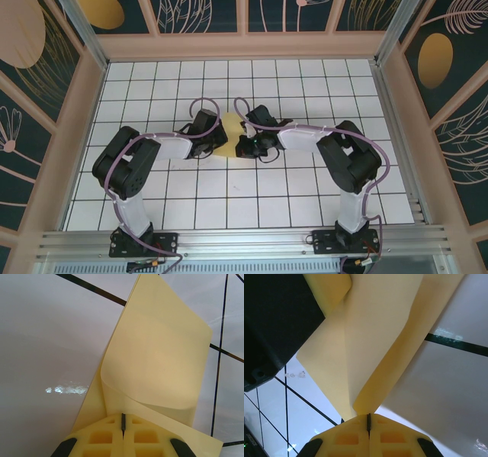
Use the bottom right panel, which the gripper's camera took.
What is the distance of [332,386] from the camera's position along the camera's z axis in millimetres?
129

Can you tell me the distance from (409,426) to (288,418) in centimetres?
18.2

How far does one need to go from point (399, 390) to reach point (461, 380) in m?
0.04

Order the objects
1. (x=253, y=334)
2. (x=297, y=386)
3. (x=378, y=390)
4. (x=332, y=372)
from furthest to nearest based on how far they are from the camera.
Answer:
1. (x=297, y=386)
2. (x=332, y=372)
3. (x=378, y=390)
4. (x=253, y=334)

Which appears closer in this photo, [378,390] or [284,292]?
[284,292]

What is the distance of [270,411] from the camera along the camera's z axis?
246 mm

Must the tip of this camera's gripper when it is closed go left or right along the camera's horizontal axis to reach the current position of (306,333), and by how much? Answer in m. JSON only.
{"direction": "left", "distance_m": 0.032}

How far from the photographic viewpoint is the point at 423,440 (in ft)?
0.20

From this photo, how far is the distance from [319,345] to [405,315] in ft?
0.25

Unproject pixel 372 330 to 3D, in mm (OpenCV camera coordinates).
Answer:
(4, -22, 94)

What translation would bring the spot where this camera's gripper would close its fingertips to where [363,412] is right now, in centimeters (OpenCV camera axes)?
(-0.4, -0.1, 1.9)

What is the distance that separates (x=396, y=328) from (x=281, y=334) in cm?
5.9

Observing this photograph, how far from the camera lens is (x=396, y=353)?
88 millimetres

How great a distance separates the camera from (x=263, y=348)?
7.0 cm

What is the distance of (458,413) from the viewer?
0.08 meters

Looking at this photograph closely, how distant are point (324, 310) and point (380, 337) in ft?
0.12

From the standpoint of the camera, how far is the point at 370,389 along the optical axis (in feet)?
0.35

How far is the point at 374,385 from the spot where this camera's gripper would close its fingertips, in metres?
0.02

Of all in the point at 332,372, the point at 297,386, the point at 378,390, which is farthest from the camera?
the point at 297,386

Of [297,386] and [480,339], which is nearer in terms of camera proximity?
[480,339]

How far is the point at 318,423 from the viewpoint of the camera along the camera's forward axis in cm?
16.5

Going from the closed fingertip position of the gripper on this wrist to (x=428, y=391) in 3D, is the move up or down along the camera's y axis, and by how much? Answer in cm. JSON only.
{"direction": "up", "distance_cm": 2.0}

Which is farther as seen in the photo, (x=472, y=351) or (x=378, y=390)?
(x=378, y=390)

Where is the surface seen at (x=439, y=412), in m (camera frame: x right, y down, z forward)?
(0.042, 0.026, 0.085)

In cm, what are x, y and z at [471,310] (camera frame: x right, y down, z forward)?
(4.7, -2.6, 6.7)

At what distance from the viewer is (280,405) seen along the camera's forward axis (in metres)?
0.22

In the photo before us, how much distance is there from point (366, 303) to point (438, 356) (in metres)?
0.05
